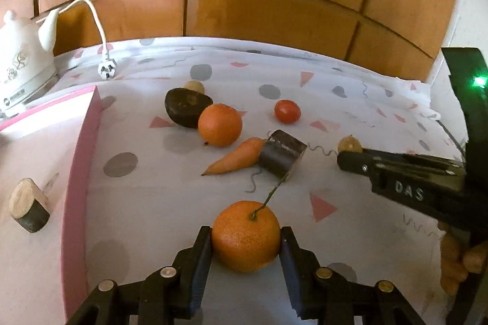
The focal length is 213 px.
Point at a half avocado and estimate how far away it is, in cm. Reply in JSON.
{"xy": [186, 106], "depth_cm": 18.7}
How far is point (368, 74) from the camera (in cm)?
44.2
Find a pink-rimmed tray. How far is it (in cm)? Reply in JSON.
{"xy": [81, 156], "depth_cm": 12.6}
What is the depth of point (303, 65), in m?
0.379
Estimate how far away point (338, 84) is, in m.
0.324
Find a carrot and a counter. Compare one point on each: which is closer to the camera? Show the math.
Carrot: pixel (236, 156), depth ≈ 16.9 cm
Counter: pixel (350, 246), depth ≈ 14.1 cm
Compare the depths: 14.1 < 16.9
Closer: counter
